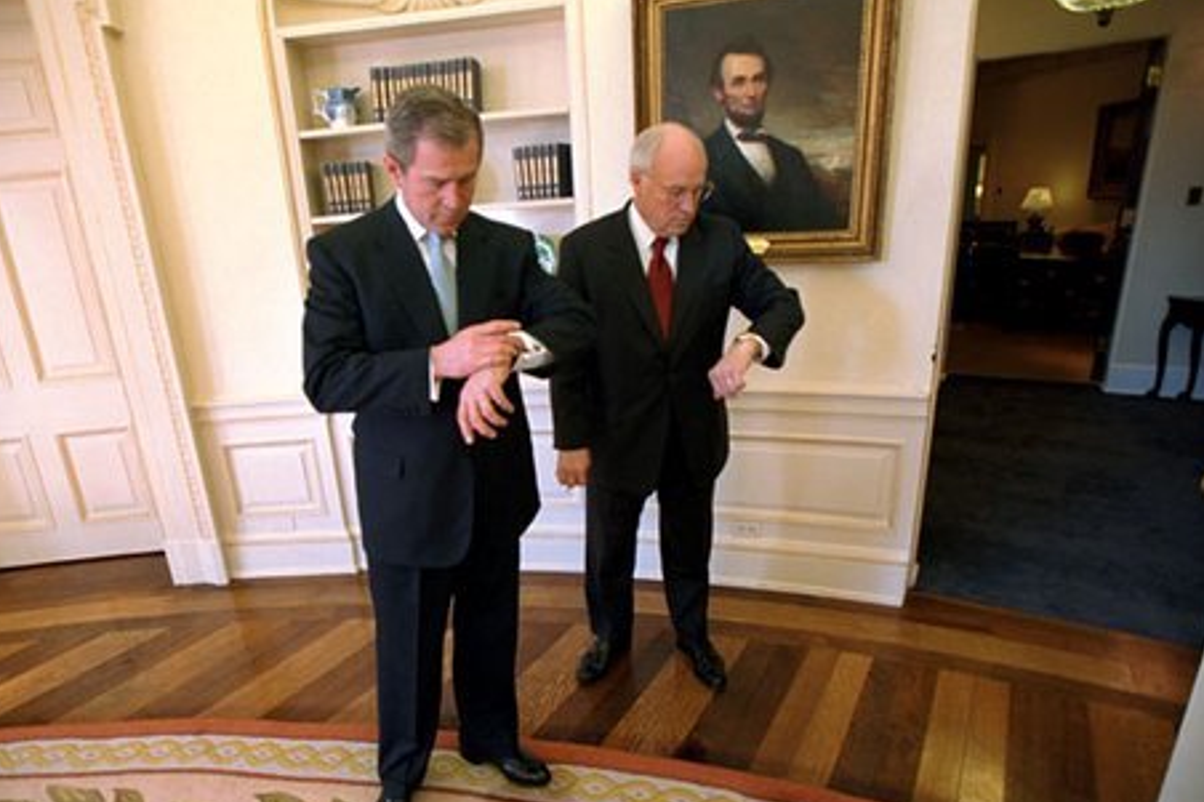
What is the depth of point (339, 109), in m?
2.771
